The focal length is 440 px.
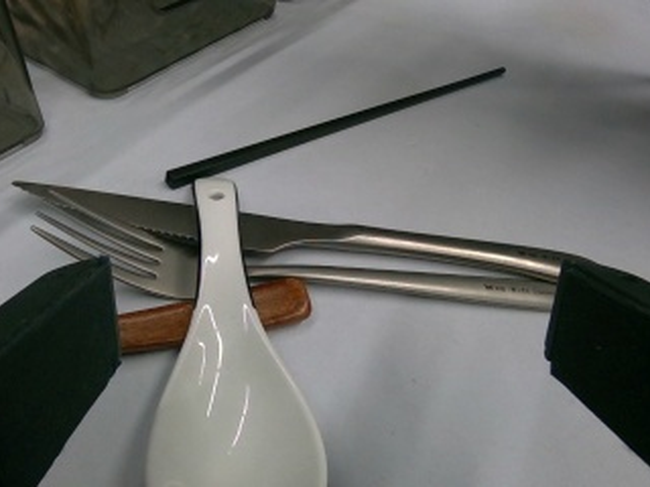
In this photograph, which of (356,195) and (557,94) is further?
(557,94)

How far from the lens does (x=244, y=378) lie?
12.1cm

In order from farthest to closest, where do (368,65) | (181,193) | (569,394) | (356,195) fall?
(368,65), (356,195), (181,193), (569,394)

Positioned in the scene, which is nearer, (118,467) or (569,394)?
(118,467)

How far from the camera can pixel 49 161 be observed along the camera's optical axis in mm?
173

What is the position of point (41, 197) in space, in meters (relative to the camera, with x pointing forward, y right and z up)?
(0.159, -0.107, 0.017)

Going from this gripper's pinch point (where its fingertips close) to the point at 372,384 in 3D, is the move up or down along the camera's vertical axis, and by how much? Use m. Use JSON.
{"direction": "down", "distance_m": 0.037}

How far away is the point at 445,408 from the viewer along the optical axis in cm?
14.0

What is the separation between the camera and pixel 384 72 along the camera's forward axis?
275mm

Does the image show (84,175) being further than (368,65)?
No

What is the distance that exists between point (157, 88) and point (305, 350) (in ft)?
0.52

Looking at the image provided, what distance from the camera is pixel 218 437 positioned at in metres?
0.11

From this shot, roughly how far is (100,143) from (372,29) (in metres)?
0.21

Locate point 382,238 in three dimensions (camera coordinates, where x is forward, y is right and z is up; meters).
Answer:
(0.175, 0.022, 0.002)

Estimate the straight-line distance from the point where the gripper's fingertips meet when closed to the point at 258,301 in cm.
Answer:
3.9

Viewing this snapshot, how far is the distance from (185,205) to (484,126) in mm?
178

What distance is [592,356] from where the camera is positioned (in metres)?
0.08

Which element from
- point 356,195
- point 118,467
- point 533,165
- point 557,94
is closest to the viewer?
point 118,467

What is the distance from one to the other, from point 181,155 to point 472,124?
16.2cm

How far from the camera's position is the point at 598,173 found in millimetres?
246

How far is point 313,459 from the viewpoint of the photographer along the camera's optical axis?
0.11 m

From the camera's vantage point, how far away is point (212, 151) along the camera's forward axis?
19.7 cm

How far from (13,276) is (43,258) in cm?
1.1

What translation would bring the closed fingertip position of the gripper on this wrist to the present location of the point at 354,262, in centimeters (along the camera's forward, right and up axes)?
(5.6, 1.0, 0.0)

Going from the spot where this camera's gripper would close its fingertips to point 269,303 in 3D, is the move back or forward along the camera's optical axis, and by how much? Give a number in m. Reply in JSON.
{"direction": "forward", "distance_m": 0.030}

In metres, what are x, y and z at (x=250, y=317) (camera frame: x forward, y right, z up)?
(0.133, -0.023, -0.023)
